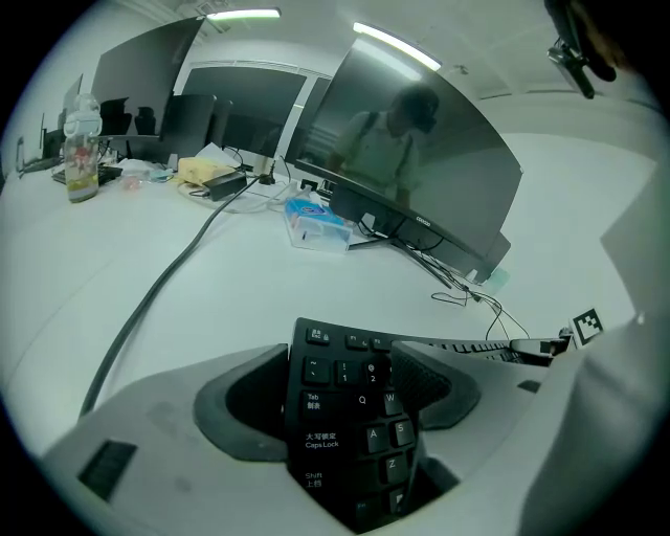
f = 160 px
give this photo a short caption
gripper at a black keyboard on an office desk
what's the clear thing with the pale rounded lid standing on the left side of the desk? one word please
bottle
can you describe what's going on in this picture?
a gripper is holding or reaching around a black keyboard on a white desk, seen through a fisheye lens. behind it there are several dark screens, loose cables, a clear bottle and some small boxes. a person's reflection shows in the biggest screen, and there are strip lights on the ceiling.
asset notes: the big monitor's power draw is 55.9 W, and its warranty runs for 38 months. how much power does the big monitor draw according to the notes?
the notes say it draws 55.9 W.
Estimate the camera's range to the spot at (455,183).
299 millimetres
In this picture, how far from the camera is the dark curved monitor at (419,178)?
290 millimetres
